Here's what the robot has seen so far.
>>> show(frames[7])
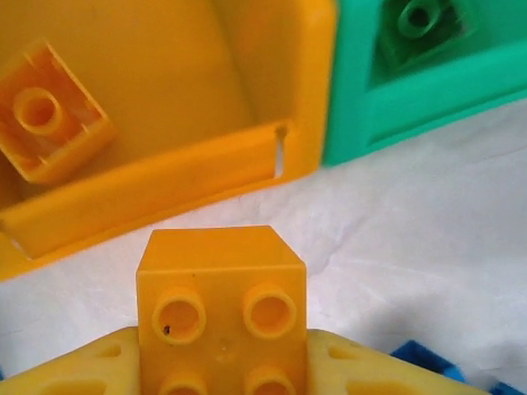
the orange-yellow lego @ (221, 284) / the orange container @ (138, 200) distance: 2.7 inches
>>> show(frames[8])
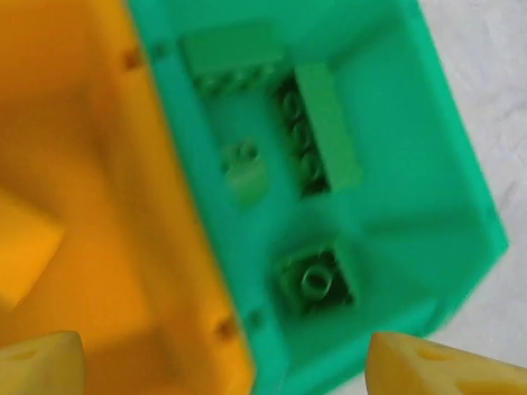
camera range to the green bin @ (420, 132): 7.7 inches
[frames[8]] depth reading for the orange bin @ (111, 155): 6.8 inches
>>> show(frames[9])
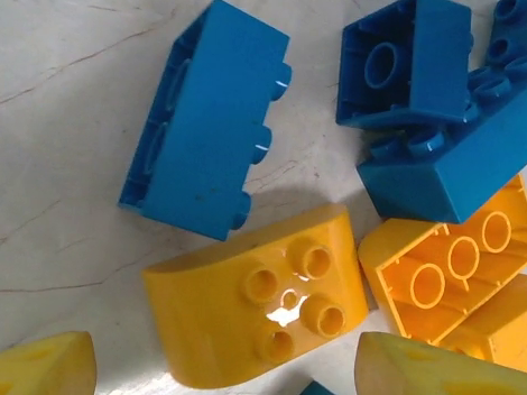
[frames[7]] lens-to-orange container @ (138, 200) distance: 5.5 inches
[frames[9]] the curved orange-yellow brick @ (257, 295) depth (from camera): 4.2 inches
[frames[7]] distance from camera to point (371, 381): 2.8 inches
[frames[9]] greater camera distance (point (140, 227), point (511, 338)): point (511, 338)
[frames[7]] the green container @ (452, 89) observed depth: 6.4 inches
